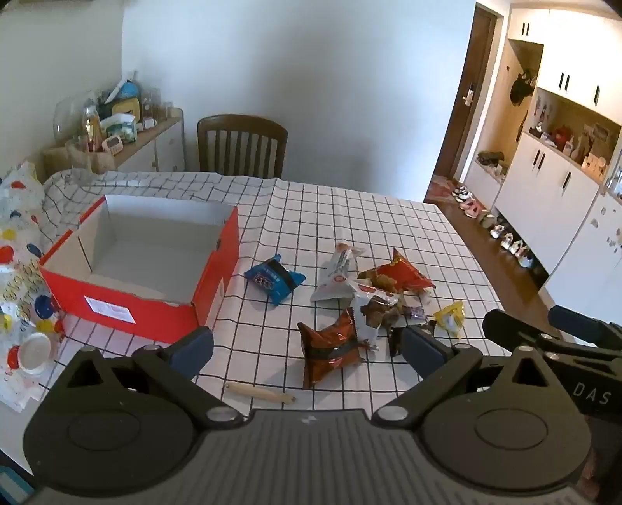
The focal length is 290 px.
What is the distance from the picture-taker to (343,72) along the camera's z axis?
1.077 meters

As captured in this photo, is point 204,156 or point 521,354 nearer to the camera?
point 521,354

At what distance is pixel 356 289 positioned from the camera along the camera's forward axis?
0.419 meters

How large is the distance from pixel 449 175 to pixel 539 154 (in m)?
1.379

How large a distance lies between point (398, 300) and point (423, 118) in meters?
1.153

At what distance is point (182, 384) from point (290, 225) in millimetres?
556

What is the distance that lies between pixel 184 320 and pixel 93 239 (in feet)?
0.953

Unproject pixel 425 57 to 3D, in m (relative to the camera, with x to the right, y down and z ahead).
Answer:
(0.528, -0.899, 0.996)

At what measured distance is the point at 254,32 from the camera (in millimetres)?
949

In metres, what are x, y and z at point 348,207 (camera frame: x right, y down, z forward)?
(0.101, -0.124, 0.706)

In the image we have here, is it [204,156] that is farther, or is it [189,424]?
[204,156]

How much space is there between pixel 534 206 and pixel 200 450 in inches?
101.86

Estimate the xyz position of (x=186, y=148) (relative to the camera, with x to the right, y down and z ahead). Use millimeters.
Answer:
(-607, -547, 1298)

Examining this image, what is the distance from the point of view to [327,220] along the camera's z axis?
64.8 cm

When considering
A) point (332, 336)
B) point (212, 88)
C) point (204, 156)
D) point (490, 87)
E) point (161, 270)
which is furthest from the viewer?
point (490, 87)

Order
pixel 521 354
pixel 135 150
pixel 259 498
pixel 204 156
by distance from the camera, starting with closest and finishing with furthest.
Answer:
pixel 259 498, pixel 521 354, pixel 135 150, pixel 204 156

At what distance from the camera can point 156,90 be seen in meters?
1.084

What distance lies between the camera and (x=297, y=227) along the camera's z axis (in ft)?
2.019

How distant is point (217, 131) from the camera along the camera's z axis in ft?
4.024

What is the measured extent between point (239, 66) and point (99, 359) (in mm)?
1339

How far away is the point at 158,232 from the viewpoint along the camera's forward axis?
1.604 feet

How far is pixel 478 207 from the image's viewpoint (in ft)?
8.134

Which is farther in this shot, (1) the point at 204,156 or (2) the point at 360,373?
(1) the point at 204,156
